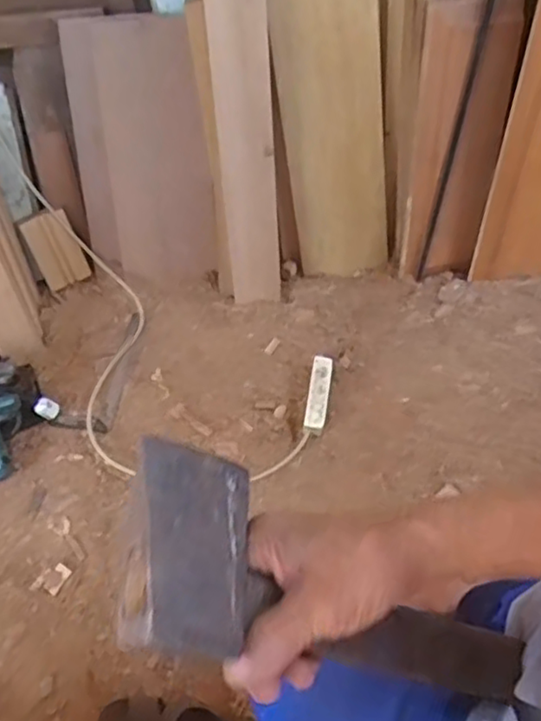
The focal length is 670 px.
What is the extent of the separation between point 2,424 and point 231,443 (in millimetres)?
448

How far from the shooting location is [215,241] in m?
1.448

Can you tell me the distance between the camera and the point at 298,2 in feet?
3.600

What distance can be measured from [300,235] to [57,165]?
21.81 inches

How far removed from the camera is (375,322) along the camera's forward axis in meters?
1.486

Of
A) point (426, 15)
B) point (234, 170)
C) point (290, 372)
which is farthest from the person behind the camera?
point (290, 372)

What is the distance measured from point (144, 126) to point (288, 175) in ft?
0.999

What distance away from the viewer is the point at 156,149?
1.349m

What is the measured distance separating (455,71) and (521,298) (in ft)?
1.856

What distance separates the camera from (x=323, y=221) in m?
1.440

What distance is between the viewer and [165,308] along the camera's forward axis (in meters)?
1.529

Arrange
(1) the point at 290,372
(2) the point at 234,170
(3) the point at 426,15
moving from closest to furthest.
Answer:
(3) the point at 426,15, (2) the point at 234,170, (1) the point at 290,372

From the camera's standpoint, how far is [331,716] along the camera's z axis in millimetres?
533

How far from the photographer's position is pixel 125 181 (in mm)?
1421

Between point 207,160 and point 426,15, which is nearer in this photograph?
point 426,15

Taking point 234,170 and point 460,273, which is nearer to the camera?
point 234,170

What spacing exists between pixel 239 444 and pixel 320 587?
0.990 metres

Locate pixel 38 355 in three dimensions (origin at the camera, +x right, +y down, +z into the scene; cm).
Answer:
(-50.4, -1.0, 144.8)

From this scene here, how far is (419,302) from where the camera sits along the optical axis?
59.22 inches

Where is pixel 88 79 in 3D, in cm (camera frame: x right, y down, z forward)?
(-36.1, -55.7, 130.2)

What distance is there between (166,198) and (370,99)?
47.0cm

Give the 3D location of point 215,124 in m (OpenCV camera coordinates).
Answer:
(-0.102, -0.440, 1.235)

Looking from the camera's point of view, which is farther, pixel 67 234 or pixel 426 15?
pixel 67 234
